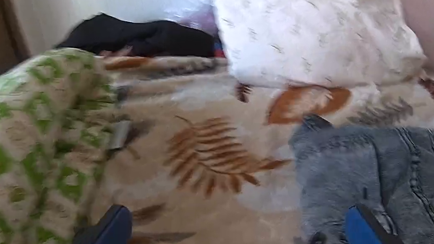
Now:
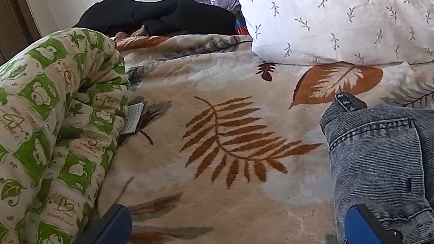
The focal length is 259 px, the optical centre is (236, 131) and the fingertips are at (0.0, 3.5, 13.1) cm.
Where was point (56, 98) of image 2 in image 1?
[54, 114]
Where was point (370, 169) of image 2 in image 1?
[330, 180]
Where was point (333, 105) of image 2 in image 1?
[301, 126]
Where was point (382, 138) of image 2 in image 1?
[342, 154]
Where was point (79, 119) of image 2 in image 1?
[71, 134]
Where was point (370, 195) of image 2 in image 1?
[330, 202]
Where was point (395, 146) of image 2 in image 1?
[353, 161]
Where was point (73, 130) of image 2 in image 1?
[66, 144]
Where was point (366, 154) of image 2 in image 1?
[327, 168]
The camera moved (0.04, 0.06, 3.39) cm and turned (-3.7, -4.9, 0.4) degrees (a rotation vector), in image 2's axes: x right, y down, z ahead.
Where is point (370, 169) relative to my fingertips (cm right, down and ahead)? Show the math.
Same point in image 1: (330, 180)
Lens distortion: too large to triangulate
Estimated depth ≈ 17.3 cm
Right of the camera ≈ 10.0 cm
Down from the camera ≈ 2.8 cm
Offset = (right, down, depth) - fingertips = (10.0, 2.8, 17.3) - (0.0, 3.5, 13.1) = (10.0, -0.7, 4.2) cm
Is that point where the fingertips would close? no
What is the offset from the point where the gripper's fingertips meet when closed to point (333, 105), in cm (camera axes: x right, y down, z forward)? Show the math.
Same point in image 1: (301, 126)
Lens distortion: small
Without the rotation = (301, 126) rotated by (3.7, 4.9, -0.4) degrees = (325, 108)
Shift in x = 325 - 333 = -8 px, too small to triangulate
Estimated depth ≈ 23.7 cm
Right of the camera ≈ 9.4 cm
Down from the camera ≈ -2.5 cm
Offset = (right, down, depth) - fingertips = (9.4, -2.5, 23.7) - (0.0, 3.5, 13.1) = (9.4, -6.0, 10.6) cm
Is that point where the fingertips would close? no
